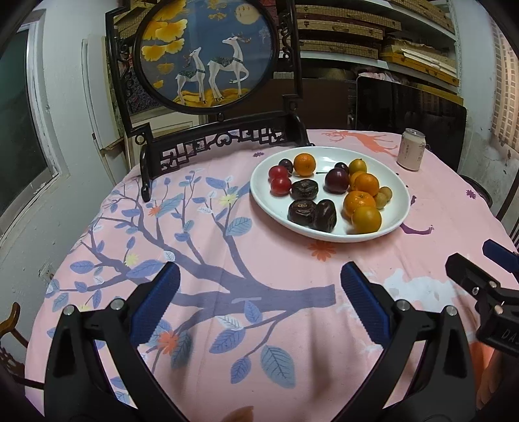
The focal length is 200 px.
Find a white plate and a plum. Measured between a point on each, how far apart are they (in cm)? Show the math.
White plate: pixel (328, 235), depth ≈ 20.0 cm
Plum: pixel (336, 180), depth ≈ 29.3 cm
Difference across the image ≈ 8.6 cm
Depth difference = 29.3 − 20.0 = 9.3 cm
Distance = √(difference across the image² + depth difference²) = √(8.6² + 9.3²) = 12.7 cm
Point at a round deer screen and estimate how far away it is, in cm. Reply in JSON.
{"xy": [208, 55], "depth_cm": 30.4}
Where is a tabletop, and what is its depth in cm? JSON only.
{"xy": [227, 253], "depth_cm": 23.1}
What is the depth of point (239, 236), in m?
0.253
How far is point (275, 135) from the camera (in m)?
0.467
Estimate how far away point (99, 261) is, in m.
0.229
